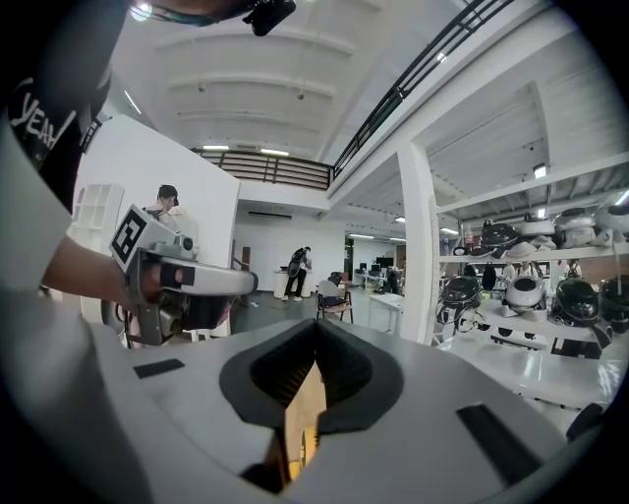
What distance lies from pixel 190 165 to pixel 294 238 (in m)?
3.270

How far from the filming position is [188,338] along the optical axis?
1.314 metres

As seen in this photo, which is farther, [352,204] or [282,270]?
[282,270]

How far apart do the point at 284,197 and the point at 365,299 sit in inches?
150.79

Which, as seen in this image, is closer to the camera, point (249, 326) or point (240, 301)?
point (249, 326)

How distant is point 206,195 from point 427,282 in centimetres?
255.0

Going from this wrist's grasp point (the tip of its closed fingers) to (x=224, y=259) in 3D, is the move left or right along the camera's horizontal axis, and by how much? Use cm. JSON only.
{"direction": "left", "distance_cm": 106.8}

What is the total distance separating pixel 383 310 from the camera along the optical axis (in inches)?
145.00

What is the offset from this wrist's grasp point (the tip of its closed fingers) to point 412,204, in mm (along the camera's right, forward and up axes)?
(926, 1131, 471)

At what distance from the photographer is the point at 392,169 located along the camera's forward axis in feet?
5.810

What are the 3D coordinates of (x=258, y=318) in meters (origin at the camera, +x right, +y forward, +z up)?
(-1.022, 2.461, -1.271)

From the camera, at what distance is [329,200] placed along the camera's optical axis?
11.539ft

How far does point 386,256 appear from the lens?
5366 millimetres

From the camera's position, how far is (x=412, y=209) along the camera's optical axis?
4.068 ft

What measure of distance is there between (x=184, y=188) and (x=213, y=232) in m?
0.750

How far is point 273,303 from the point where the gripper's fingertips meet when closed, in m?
3.682

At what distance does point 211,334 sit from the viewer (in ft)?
4.820

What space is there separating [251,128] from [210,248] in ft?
19.352

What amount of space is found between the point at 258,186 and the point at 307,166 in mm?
1377

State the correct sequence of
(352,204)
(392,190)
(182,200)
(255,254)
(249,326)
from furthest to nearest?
(255,254) → (352,204) → (392,190) → (249,326) → (182,200)

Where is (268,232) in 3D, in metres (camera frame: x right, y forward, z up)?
(-1.386, 4.308, 0.462)

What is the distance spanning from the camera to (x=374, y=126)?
6.704 feet

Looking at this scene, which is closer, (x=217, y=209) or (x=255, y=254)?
(x=217, y=209)

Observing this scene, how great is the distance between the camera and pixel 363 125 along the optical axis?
233.5 centimetres

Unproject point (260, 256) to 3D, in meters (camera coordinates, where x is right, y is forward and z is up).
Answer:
(-1.595, 4.215, -0.238)

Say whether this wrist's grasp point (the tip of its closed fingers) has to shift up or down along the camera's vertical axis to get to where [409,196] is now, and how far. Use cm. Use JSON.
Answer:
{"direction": "up", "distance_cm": 55.9}

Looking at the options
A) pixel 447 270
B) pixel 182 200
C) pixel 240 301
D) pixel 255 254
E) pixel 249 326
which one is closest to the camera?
pixel 447 270
